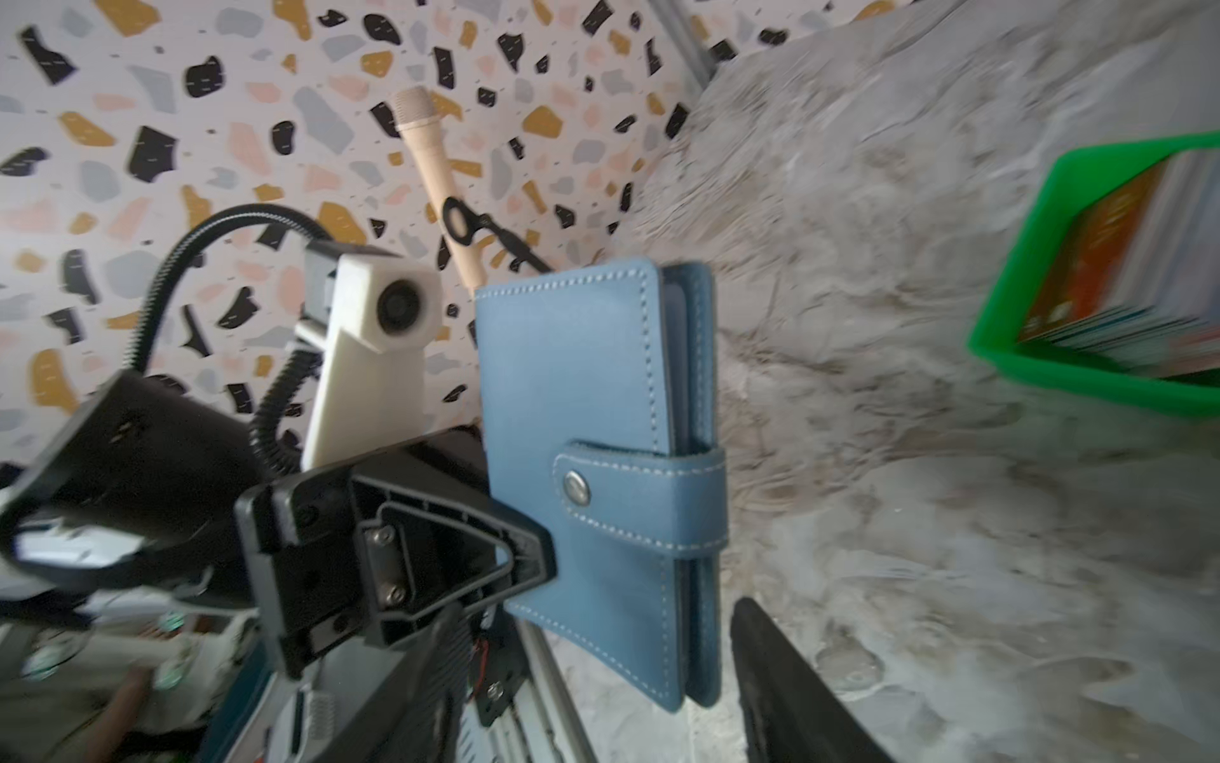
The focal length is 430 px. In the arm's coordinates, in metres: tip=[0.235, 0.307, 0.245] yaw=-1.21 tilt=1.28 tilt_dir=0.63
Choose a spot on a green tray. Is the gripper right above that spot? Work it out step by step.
Green tray: pixel (1090, 170)
Where the gripper would land: (652, 638)
Gap right in the picture ≈ 0.205 m
Gap up in the picture ≈ 0.221 m
Picture right, in the arm's axes = (cos(yaw), sin(yaw)) = (cos(-1.21), sin(-1.21)) = (0.353, -0.936)
Picture up, in the arm's axes = (-sin(yaw), cos(yaw)) = (0.936, 0.353)
Move = gap right × picture right + gap up × picture up = 0.205 × (0.353, -0.936) + 0.221 × (0.936, 0.353) = (0.279, -0.114) m
New position = tip + move = (0.235, 0.307) + (0.279, -0.114) = (0.514, 0.193) m
Length of the move = √(0.279² + (-0.114)²) = 0.301 m
Lined up (within 0.02 m)? 0.301 ≥ 0.02, so no
